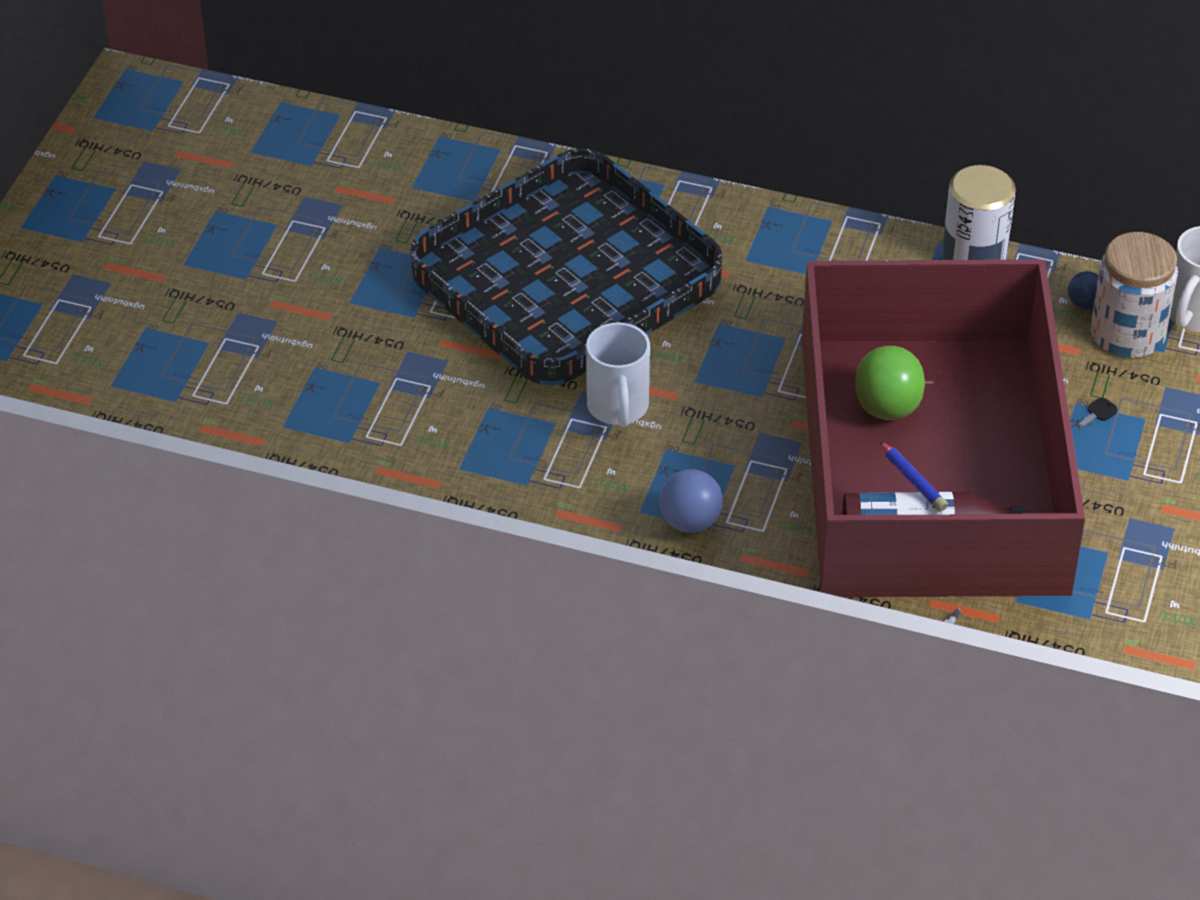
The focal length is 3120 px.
d(the tray at (564,263), the mug at (618,373)): 0.27 m.
distance between the marker at (915,478) and the spot at pixel (1078,273): 0.41 m.
distance the spot at pixel (936,389) to the spot at pixel (71,296): 0.98 m.
the tray at (564,263) depth (from camera): 3.57 m.
the marker at (915,478) camera distance: 3.24 m.
